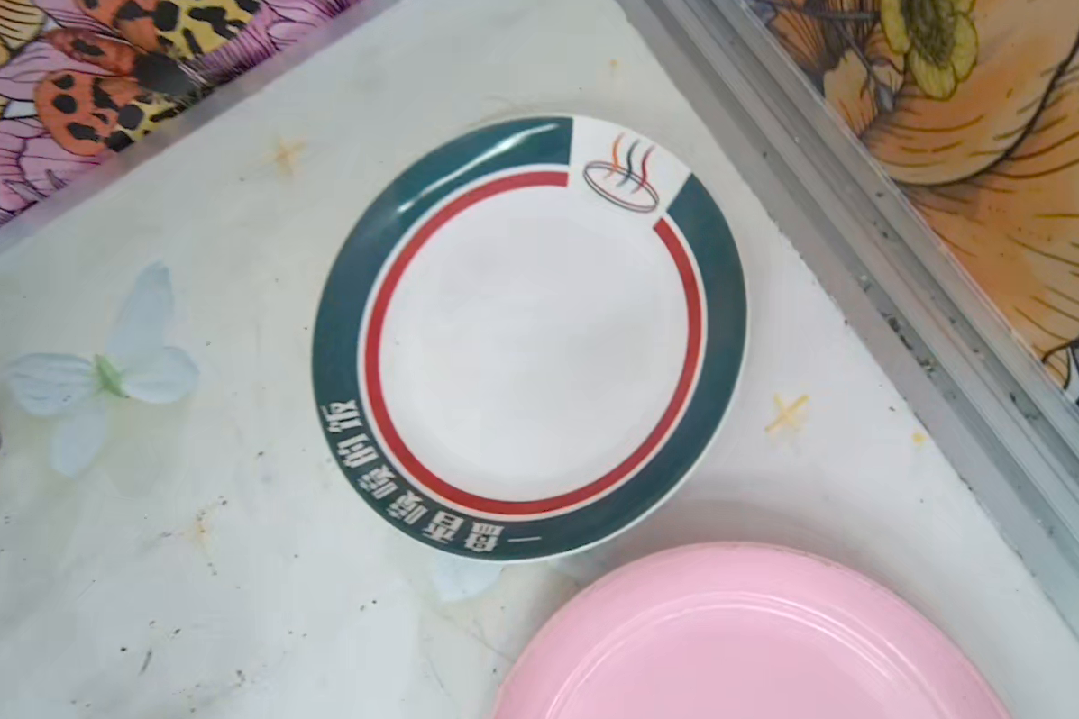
Hit the pink plate at (x=706, y=701) sideways toward the nearest side edge of the frame. Which way is that, left or right?
1: right 2: left
-> 1
Which way should the pink plate at (x=706, y=701) slide to reach the farther side edge of the photo, left or right?
1: left 2: right
-> 1
